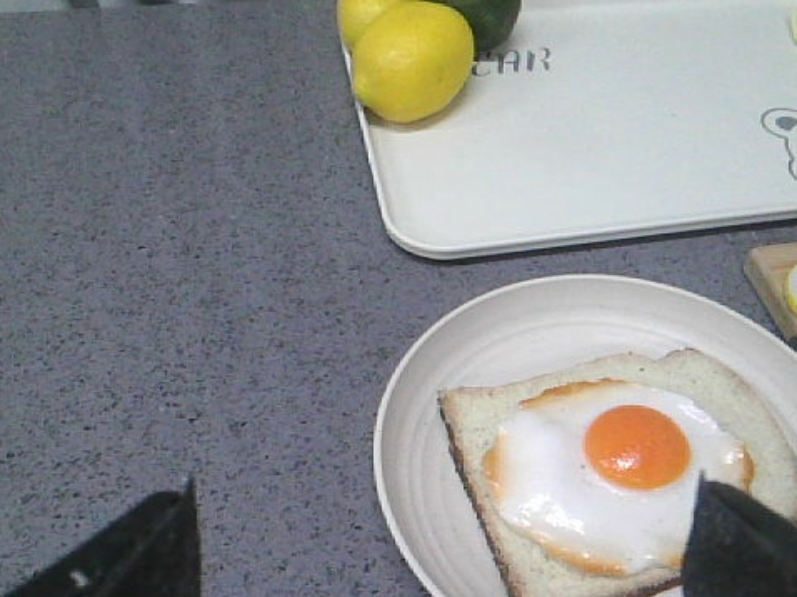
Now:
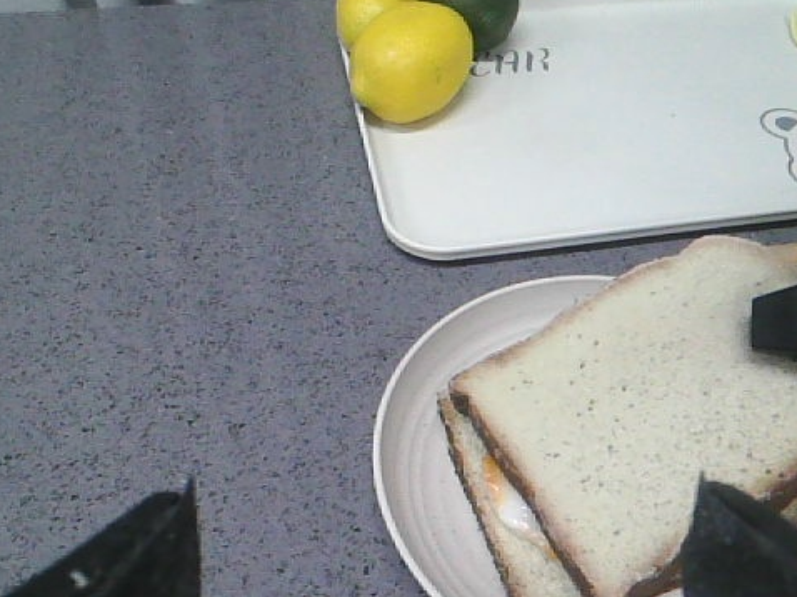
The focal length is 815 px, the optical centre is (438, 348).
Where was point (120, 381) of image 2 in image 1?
[122, 379]
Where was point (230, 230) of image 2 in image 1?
[232, 230]
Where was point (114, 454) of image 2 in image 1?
[116, 452]
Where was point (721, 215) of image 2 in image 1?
[721, 215]
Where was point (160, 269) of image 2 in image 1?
[162, 268]
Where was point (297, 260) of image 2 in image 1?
[298, 260]
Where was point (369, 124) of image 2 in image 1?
[370, 123]
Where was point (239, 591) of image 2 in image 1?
[240, 588]
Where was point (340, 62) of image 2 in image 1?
[342, 62]
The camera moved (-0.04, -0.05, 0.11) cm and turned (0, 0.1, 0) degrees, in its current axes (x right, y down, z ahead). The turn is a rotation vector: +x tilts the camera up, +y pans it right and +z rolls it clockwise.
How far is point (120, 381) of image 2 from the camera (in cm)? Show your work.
In image 1: (122, 379)
Lens distortion: small
Without the rotation = (122, 379) rotated by (0, -0.1, 0) degrees = (120, 379)
Disparity in y = 379 - 381 = -2 px, too small to triangulate
Estimated depth ≈ 37.7 cm
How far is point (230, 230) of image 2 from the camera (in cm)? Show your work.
In image 1: (232, 230)
Lens distortion: small
Without the rotation = (232, 230) rotated by (0, -0.1, 0) degrees = (230, 230)
Disparity in x = 230 - 230 = 0 px, too small to triangulate
Estimated depth ≈ 44.8 cm
